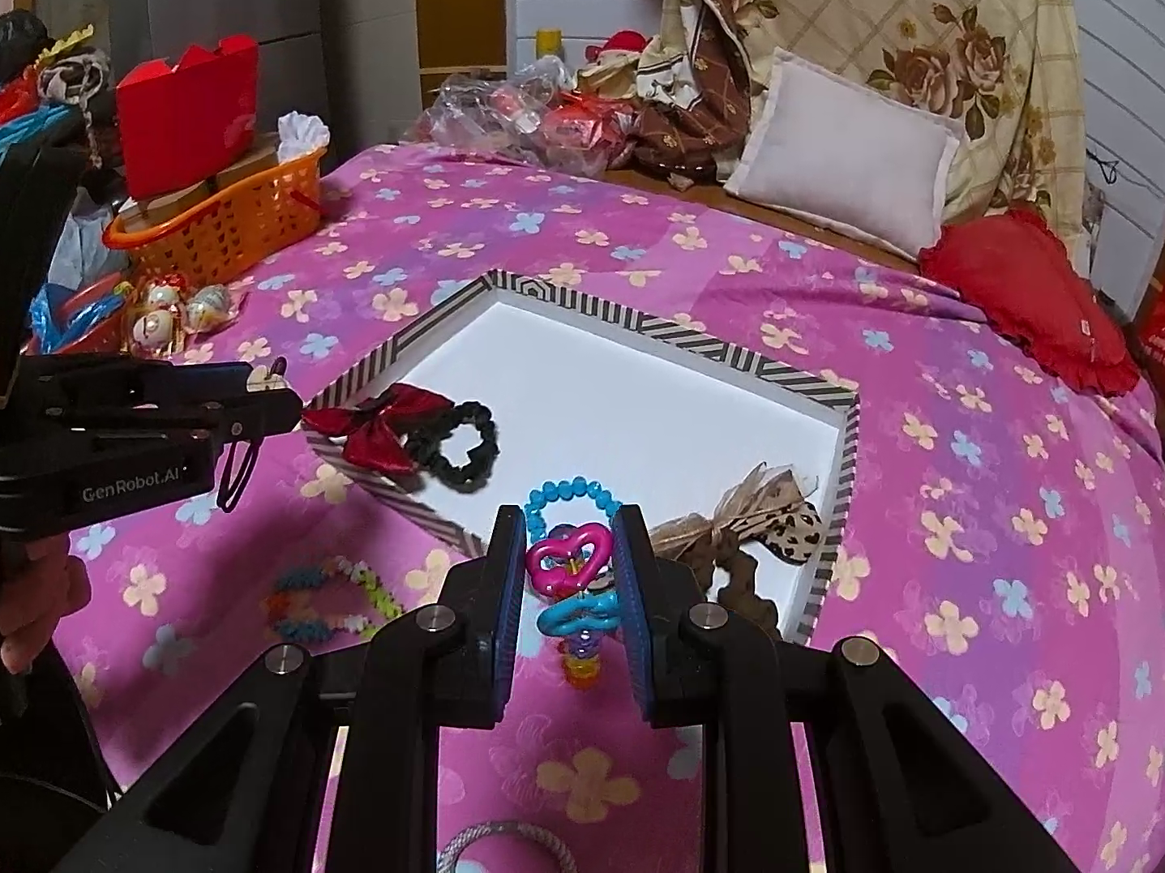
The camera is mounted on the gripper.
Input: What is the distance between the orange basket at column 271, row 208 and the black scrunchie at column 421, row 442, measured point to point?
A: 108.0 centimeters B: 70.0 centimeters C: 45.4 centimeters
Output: C: 45.4 centimeters
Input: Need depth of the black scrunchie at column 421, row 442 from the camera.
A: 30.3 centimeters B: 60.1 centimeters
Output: A: 30.3 centimeters
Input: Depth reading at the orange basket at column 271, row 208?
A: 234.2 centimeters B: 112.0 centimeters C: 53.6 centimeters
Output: C: 53.6 centimeters
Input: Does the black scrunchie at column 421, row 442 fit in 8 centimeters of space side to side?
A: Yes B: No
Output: A: Yes
